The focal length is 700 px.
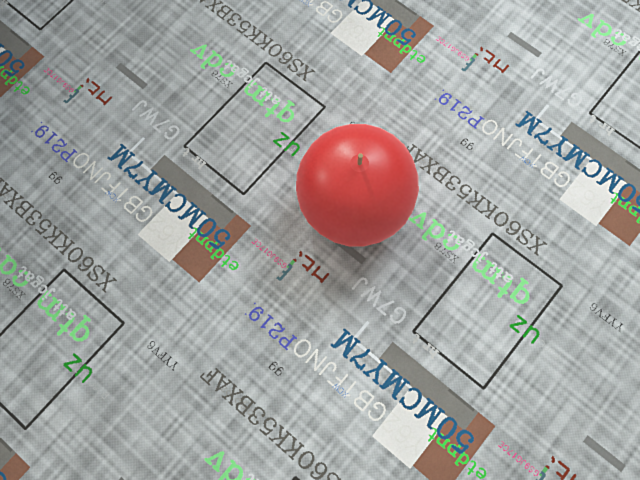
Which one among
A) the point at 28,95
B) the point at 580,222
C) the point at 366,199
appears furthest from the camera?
the point at 28,95

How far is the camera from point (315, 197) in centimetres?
38.6

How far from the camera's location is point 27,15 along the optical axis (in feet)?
1.592

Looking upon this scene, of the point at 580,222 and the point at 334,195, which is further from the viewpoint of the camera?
the point at 580,222

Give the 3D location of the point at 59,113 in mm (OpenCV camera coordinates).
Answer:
(-173, -84, 463)

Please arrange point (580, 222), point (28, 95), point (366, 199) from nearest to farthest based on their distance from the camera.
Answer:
point (366, 199) < point (580, 222) < point (28, 95)

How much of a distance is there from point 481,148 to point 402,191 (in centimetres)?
9.6

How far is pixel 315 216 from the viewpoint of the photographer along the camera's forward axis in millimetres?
392

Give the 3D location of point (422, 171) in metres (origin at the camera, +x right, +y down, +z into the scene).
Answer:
(0.066, -0.044, 0.449)

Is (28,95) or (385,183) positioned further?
(28,95)

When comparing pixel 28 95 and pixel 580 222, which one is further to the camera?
pixel 28 95

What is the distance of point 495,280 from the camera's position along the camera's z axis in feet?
1.402

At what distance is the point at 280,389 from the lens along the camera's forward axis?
40.9cm

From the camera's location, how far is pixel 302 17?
48.3 centimetres

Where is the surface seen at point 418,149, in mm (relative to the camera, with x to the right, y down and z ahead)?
(64, -59, 453)

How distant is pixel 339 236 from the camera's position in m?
0.395

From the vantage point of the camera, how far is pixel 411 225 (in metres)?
0.438

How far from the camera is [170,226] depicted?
0.439m

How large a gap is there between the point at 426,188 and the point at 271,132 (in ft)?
0.352

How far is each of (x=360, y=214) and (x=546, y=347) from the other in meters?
0.141

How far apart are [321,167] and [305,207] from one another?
27mm

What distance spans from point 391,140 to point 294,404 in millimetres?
162
